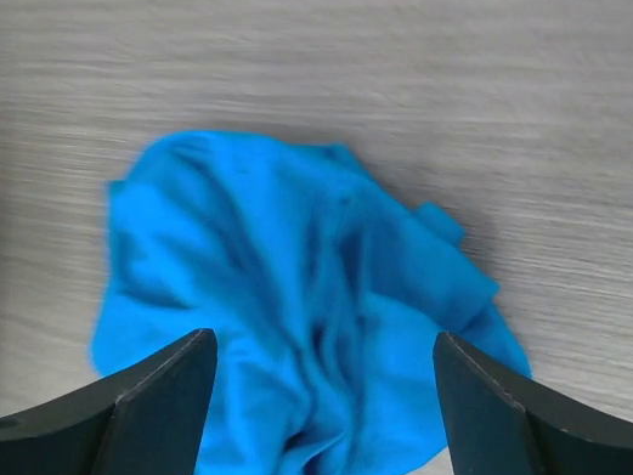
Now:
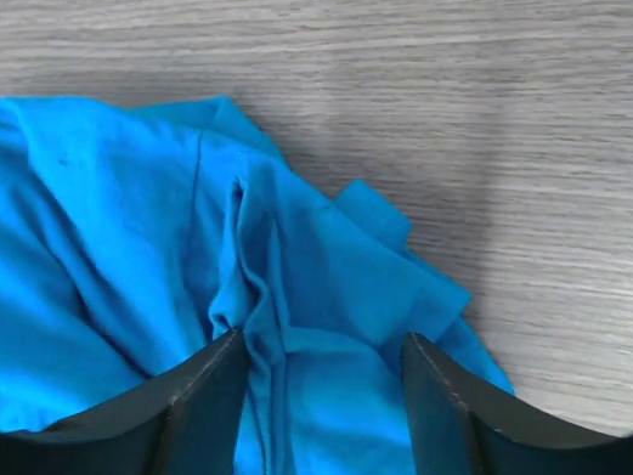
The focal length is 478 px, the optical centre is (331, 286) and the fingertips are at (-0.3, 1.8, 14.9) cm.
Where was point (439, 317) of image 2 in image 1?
[476, 302]
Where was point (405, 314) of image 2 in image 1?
[453, 296]
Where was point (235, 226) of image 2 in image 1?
[339, 225]
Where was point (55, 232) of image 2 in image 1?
[226, 216]
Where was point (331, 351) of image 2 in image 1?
[397, 314]
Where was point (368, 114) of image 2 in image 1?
[437, 163]
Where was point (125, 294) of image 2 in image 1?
[266, 258]
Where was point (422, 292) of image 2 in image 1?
[466, 283]
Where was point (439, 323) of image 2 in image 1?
[475, 306]
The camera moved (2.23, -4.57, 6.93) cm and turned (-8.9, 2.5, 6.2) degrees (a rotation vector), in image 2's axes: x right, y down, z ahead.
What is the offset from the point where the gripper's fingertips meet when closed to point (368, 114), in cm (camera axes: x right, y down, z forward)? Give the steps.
Same point in image 1: (437, 163)
Lens distortion: small
Without the rotation = (437, 163) rotated by (8.9, -2.5, -6.2) degrees = (402, 71)
Disparity in y = 71 - 114 = -43 px
Pixels from centre = 71 - 286 = -215 px
Depth = (focal length · move down - pixels from centre · move ahead) / disparity = (478 · (-4.57) - (-215) · 6.93) / (-43) = (-2184.46 - (-1489.95)) / (-43) = -694.51 / (-43) = 16.2 cm
Right of the camera = (x - centre x) · depth / focal length = (368 - 331) · 16.2 / 478 = 1.3 cm
Down from the camera = (y - centre y) · depth / focal length = (114 - 286) · 16.2 / 478 = -5.8 cm
Offset = (right, down, depth) - fingertips = (1.3, -5.8, 16.2) - (-0.3, 1.8, 14.9) = (1.6, -7.6, 1.3) cm
Between the fingers? no
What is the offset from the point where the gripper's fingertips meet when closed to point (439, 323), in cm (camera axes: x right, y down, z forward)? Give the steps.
Same point in image 1: (475, 306)
Lens distortion: small
Without the rotation = (475, 306) rotated by (8.9, -2.5, -6.2) degrees = (451, 217)
Disparity in y = 217 - 323 = -106 px
Pixels from centre = 217 - 286 = -69 px
Depth = (focal length · move down - pixels from centre · move ahead) / disparity = (478 · (-4.57) - (-69) · 6.93) / (-106) = (-2184.46 - (-478.17)) / (-106) = -1706.29 / (-106) = 16.1 cm
Right of the camera = (x - centre x) · depth / focal length = (439 - 331) · 16.1 / 478 = 3.6 cm
Down from the camera = (y - centre y) · depth / focal length = (323 - 286) · 16.1 / 478 = 1.2 cm
Offset = (right, down, depth) - fingertips = (3.6, 1.2, 16.1) - (-0.3, 1.8, 14.9) = (3.9, -0.6, 1.2) cm
Between the fingers? maybe
